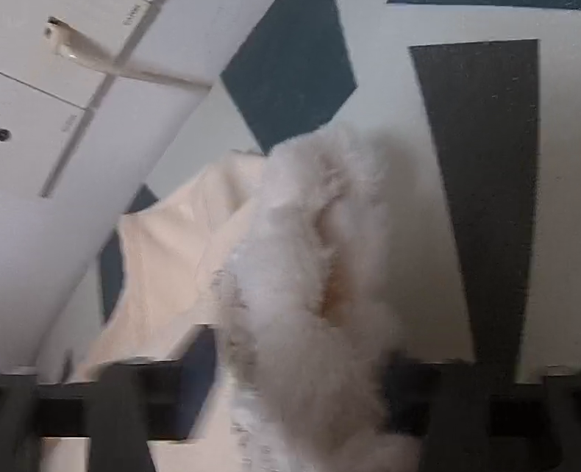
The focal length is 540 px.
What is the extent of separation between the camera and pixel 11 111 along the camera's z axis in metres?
0.323

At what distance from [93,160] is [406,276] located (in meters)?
0.261

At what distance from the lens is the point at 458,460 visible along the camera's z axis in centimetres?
6.5

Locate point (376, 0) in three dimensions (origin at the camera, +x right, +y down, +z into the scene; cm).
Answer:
(4.1, -11.3, 24.5)

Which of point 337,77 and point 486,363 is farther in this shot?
point 337,77

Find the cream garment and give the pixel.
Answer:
(305, 281)

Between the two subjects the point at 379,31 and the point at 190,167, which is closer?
the point at 379,31

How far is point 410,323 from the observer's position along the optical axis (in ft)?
0.612

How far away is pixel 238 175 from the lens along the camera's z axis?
277mm

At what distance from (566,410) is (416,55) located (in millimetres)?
175

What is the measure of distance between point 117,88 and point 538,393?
1.058 ft

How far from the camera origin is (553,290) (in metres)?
0.150

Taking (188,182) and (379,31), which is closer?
(379,31)

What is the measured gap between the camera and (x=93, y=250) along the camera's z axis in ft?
1.393

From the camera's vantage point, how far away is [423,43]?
215mm

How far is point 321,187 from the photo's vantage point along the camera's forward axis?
14.2 centimetres

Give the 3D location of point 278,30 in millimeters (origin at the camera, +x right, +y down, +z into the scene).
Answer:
(-7, -119, 304)
